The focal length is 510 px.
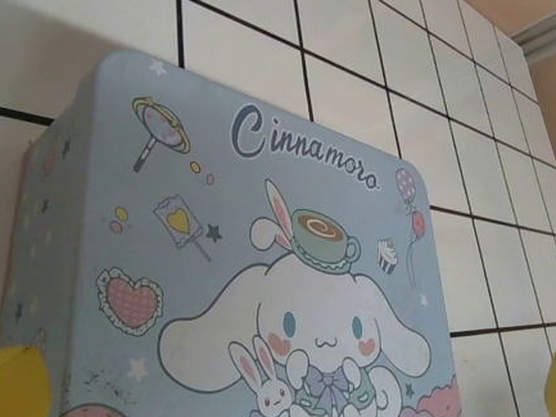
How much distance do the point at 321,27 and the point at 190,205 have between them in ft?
0.874

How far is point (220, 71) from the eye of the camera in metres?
0.290

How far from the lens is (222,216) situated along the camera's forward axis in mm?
164

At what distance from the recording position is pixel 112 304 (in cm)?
13.2

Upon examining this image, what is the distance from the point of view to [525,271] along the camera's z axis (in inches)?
19.67

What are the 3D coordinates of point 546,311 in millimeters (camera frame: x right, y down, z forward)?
(271, 103, 507)

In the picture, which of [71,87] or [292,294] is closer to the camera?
[292,294]

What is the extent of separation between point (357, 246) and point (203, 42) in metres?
0.156

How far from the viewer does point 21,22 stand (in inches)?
8.53

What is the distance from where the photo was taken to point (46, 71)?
0.717ft

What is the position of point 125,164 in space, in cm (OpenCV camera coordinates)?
(-4.4, -1.3, 14.5)

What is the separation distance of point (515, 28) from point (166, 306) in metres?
0.782

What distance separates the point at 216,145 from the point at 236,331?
0.199ft

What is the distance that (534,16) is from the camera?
28.63 inches

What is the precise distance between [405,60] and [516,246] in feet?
0.715

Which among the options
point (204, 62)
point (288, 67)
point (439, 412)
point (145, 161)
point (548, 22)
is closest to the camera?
point (145, 161)

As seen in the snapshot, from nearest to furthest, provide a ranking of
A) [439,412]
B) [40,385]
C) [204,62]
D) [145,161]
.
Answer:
[40,385] → [145,161] → [439,412] → [204,62]

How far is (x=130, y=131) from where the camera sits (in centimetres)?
14.9

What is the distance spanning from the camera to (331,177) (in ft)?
0.678

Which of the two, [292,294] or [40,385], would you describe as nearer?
[40,385]

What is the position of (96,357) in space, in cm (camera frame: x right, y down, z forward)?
(-4.4, 3.6, 12.6)

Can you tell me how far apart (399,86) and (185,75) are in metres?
0.305
